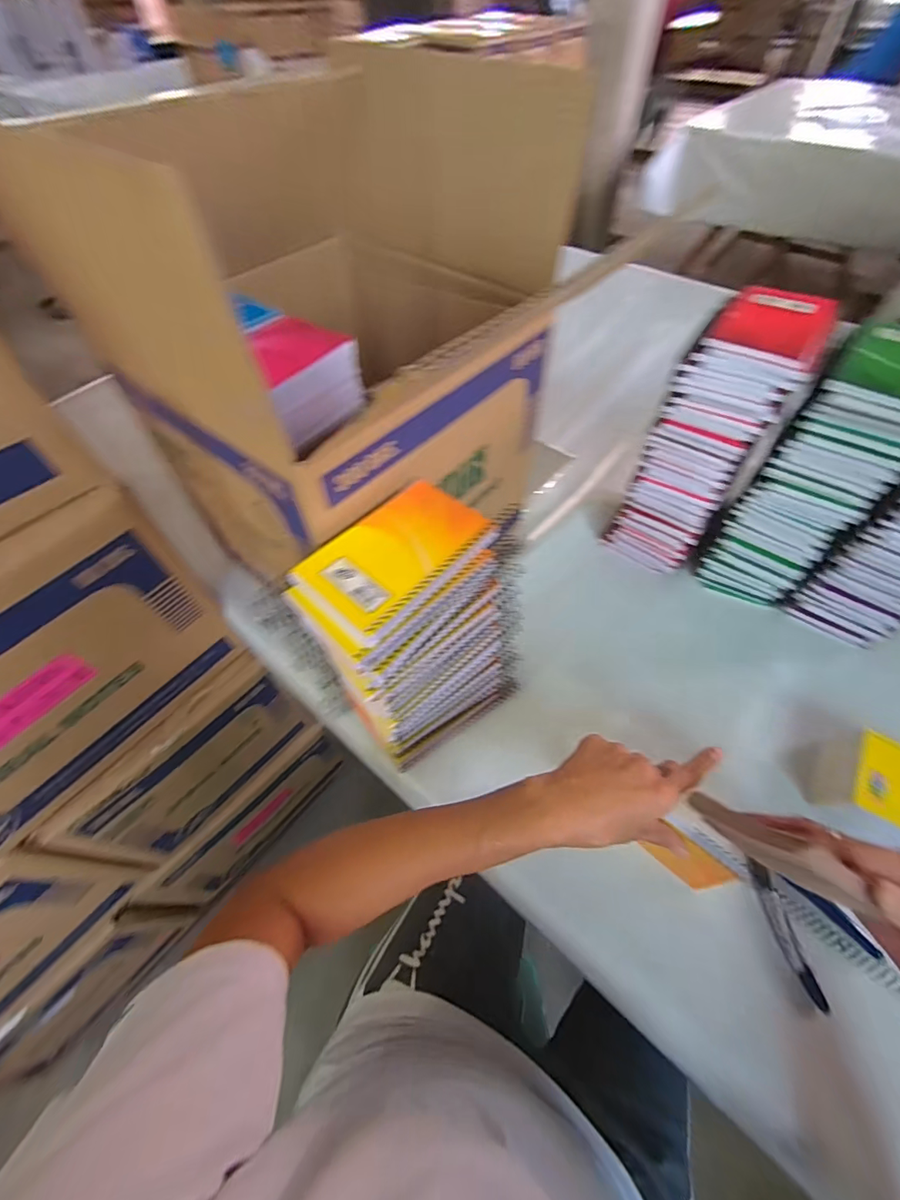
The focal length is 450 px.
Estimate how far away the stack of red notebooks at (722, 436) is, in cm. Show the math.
Edges: (797, 293), (620, 553)
Real span ≈ 35.9 cm
Span in the image = √((797 - 620)² + (553 - 293)²) = 315 px
Depth = focal length · real span / span in the image = 450 · 35.9 / 315 = 51.3 cm
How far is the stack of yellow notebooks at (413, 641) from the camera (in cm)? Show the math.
Edges: (361, 518), (492, 706)
Real span ≈ 20.7 cm
Span in the image = √((492 - 361)² + (706 - 518)²) = 229 px
Depth = focal length · real span / span in the image = 450 · 20.7 / 229 = 40.7 cm
